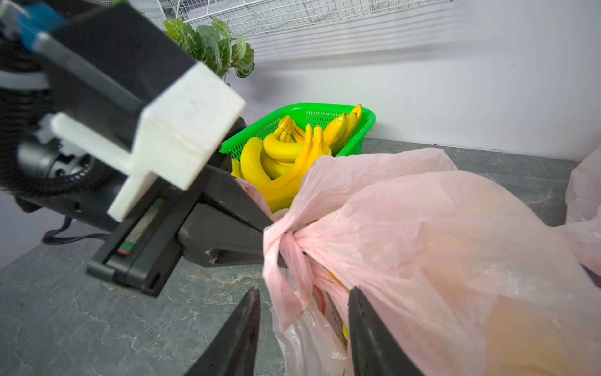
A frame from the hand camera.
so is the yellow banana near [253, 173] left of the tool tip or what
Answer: Yes.
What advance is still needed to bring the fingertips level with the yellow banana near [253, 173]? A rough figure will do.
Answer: I'd say 26 centimeters.
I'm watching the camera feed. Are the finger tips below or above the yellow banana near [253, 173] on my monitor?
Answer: The finger tips appear below the yellow banana near [253, 173] in the 2D image.
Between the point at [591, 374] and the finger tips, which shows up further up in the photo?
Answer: In the photo, the finger tips appear further up.
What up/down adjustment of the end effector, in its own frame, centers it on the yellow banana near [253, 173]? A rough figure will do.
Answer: It's 6 centimeters down in the gripper's frame.
